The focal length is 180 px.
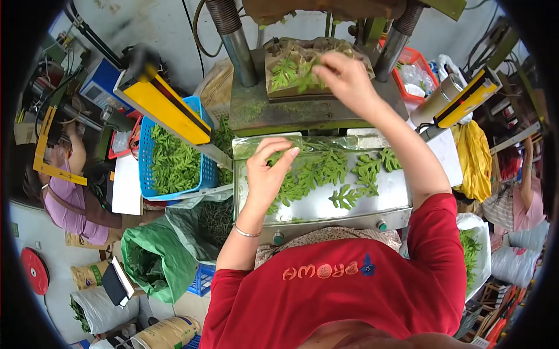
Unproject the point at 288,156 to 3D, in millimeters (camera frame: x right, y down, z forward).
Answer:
(8, -28, 277)

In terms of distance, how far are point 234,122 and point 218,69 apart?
0.613 m

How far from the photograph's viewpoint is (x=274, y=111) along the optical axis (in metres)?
0.407

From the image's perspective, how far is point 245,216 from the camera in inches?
11.62

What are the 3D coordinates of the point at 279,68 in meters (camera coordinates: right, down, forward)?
(-0.007, -0.244, 0.358)

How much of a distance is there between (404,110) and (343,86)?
30.2 centimetres

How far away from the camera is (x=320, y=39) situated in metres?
0.373

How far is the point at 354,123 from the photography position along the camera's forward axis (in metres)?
0.412

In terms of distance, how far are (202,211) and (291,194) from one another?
2.048 ft

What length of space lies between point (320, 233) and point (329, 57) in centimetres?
36.7

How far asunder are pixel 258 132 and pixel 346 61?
11.07 inches

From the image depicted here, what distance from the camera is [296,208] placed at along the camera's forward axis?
872mm

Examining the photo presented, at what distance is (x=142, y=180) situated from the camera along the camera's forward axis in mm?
520

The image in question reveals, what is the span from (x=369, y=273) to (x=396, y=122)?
224mm

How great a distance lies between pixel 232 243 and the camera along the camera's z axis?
31.6 cm

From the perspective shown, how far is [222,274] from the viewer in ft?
0.986

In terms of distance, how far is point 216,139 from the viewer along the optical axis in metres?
0.771

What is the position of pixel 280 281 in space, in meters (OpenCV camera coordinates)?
(-0.003, 0.161, 0.237)
